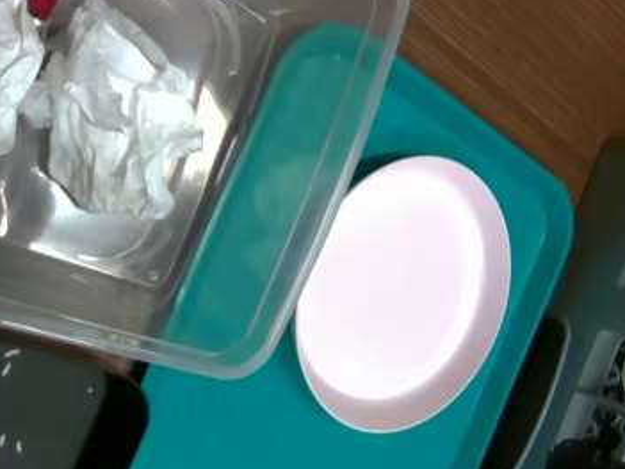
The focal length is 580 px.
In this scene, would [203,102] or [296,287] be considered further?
[203,102]

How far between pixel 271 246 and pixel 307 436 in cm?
18.1

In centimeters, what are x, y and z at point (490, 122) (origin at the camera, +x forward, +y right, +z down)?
(44.1, 13.1, -8.3)

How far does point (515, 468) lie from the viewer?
1.521 ft

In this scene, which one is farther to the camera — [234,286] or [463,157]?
[463,157]

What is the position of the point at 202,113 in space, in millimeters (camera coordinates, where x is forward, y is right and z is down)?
(308, -59, -64)

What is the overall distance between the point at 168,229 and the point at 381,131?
15.7 centimetres

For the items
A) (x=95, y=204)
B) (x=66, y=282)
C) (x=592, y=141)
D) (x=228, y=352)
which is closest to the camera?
(x=228, y=352)

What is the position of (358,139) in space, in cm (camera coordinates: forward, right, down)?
(24.0, 1.8, -3.8)

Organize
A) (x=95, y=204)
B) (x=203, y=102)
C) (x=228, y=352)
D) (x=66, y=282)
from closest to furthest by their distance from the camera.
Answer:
(x=228, y=352)
(x=95, y=204)
(x=66, y=282)
(x=203, y=102)

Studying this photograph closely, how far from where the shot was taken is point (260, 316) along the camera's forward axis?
0.781ft

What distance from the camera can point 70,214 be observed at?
0.278m

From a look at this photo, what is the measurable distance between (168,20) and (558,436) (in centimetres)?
40.6

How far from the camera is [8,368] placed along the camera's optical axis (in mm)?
273

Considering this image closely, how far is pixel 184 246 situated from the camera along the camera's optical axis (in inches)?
12.35

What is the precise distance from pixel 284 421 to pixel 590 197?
32.7 centimetres

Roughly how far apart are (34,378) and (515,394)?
1.228 ft

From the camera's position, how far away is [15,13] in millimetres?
217

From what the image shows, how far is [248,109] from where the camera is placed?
317 millimetres

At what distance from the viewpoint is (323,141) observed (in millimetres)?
250

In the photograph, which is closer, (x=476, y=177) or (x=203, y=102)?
(x=203, y=102)

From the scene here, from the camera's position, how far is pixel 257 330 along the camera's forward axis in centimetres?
23.6

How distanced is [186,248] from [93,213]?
6.4 centimetres
